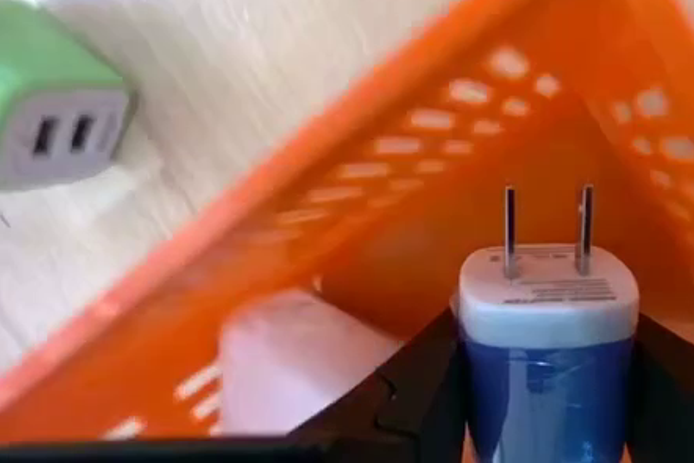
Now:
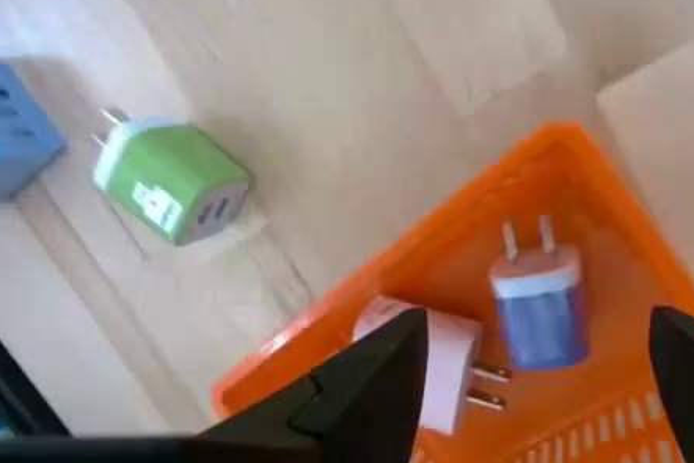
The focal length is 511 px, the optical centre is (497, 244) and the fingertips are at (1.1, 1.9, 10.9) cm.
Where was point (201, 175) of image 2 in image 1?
[20, 67]
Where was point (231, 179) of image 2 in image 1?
[85, 82]
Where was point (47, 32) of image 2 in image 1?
out of view
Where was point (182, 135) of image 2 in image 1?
[6, 7]
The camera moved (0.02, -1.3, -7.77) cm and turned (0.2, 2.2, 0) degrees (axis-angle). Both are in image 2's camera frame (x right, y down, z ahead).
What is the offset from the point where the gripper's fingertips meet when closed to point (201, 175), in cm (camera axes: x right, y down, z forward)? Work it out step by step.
Match in image 1: (20, 67)
Lens distortion: small
Without the rotation = (20, 67) rotated by (-0.2, -2.2, 0) degrees = (-17, 62)
Disparity in x = -17 - 201 = -218 px
Pixels from centre = -17 - 497 = -514 px
Depth = (focal length · move right - pixels from centre · move ahead) / disparity = (511 · 0.02 - (-514) · (-7.77)) / (-218) = (10.22 - 3993.78) / (-218) = -3983.56 / (-218) = 18.3 cm
Right of the camera = (x - centre x) · depth / focal length = (201 - 497) · 18.3 / 511 = -10.6 cm
Down from the camera = (y - centre y) · depth / focal length = (175 - 244) · 18.3 / 511 = -2.5 cm
Offset = (right, down, depth) - fingertips = (-10.6, -2.5, 18.3) - (1.1, 1.9, 10.9) = (-11.7, -4.4, 7.4) cm
Between the fingers? no
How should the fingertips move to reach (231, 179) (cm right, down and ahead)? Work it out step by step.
Match in image 1: (85, 82)
Lens distortion: small
Without the rotation = (85, 82) rotated by (-0.2, -2.2, 0) degrees = (52, 79)
Disparity in x = 52 - 231 = -179 px
Pixels from centre = 52 - 497 = -445 px
Depth = (focal length · move right - pixels from centre · move ahead) / disparity = (511 · 0.02 - (-445) · (-7.77)) / (-179) = (10.22 - 3457.65) / (-179) = -3447.43 / (-179) = 19.3 cm
Right of the camera = (x - centre x) · depth / focal length = (231 - 497) · 19.3 / 511 = -10.0 cm
Down from the camera = (y - centre y) · depth / focal length = (179 - 244) · 19.3 / 511 = -2.5 cm
Offset = (right, down, depth) - fingertips = (-10.0, -2.5, 19.3) - (1.1, 1.9, 10.9) = (-11.1, -4.4, 8.4) cm
Between the fingers? no
